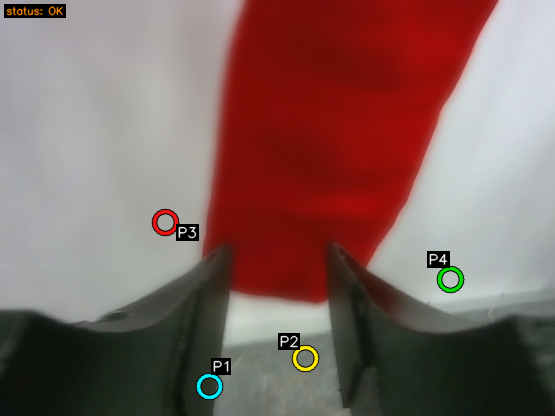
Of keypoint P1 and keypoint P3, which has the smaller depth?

keypoint P1

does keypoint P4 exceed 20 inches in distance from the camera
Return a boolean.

false

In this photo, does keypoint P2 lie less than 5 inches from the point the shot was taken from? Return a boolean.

false

